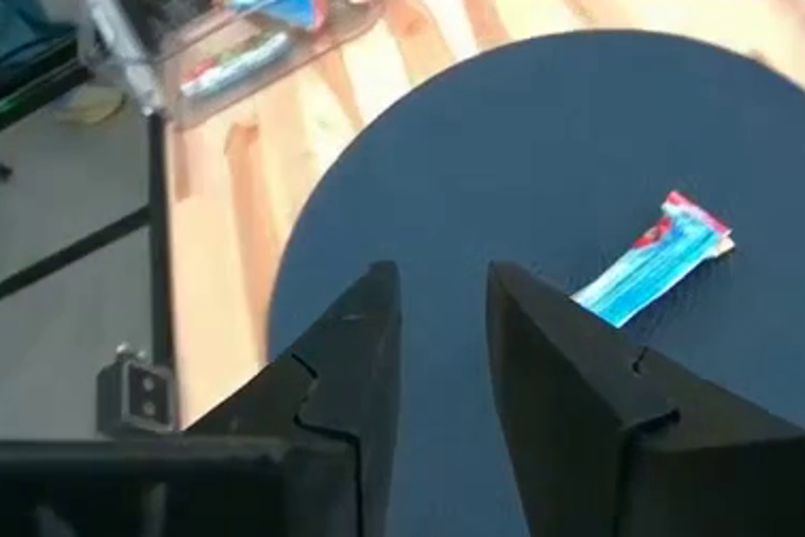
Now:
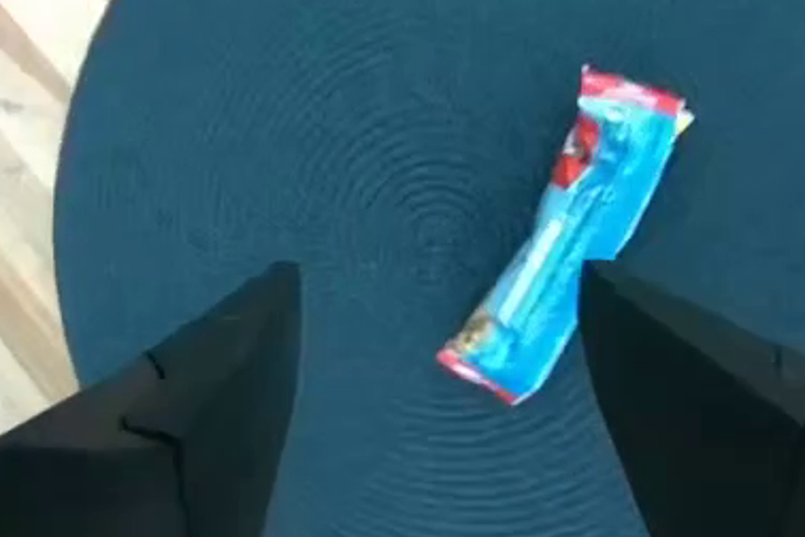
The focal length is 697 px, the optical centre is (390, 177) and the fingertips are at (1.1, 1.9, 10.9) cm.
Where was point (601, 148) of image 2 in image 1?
[666, 234]
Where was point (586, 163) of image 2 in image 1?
[655, 241]
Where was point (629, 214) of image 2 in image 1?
[669, 275]
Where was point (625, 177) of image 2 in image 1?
[675, 253]
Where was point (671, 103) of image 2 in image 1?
[721, 227]
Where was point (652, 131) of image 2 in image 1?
[702, 234]
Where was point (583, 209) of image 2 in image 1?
[642, 260]
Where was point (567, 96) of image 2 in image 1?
[654, 209]
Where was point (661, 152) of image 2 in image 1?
[704, 249]
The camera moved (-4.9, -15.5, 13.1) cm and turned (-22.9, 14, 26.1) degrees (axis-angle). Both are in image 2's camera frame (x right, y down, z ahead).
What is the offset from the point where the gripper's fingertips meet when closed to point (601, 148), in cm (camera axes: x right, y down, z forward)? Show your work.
In image 1: (666, 234)
Lens distortion: small
Without the rotation = (666, 234) rotated by (22.9, -14, -26.1) degrees = (433, -133)
Parallax in y = -133 - 148 = -281 px
Pixels from centre = -133 - 177 = -310 px
Depth = (focal length * move down - pixels from centre * move ahead) / parallax = (697 * (-15.5) - (-310) * 13.1) / (-281) = (-10803.5 - (-4061)) / (-281) = -6742.5 / (-281) = 24.0 cm
Right of the camera = (x - centre x) * depth / focal length = (601 - 390) * 24.0 / 697 = 7.3 cm
Down from the camera = (y - centre y) * depth / focal length = (148 - 177) * 24.0 / 697 = -1.0 cm
Offset = (right, down, depth) - fingertips = (7.3, -1.0, 24.0) - (1.1, 1.9, 10.9) = (6.2, -2.9, 13.1) cm
Is that point where the fingertips would close? no
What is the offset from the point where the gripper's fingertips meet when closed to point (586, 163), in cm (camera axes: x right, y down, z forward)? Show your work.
In image 1: (655, 241)
Lens distortion: small
Without the rotation = (655, 241) rotated by (22.9, -14, -26.1) degrees = (426, -121)
Parallax in y = -121 - 163 = -284 px
Pixels from centre = -121 - 177 = -298 px
Depth = (focal length * move down - pixels from centre * move ahead) / parallax = (697 * (-15.5) - (-298) * 13.1) / (-284) = (-10803.5 - (-3903.8)) / (-284) = -6899.7 / (-284) = 24.3 cm
Right of the camera = (x - centre x) * depth / focal length = (586 - 390) * 24.3 / 697 = 6.8 cm
Down from the camera = (y - centre y) * depth / focal length = (163 - 177) * 24.3 / 697 = -0.5 cm
Offset = (right, down, depth) - fingertips = (6.8, -0.5, 24.3) - (1.1, 1.9, 10.9) = (5.7, -2.4, 13.4) cm
Is that point where the fingertips would close? no
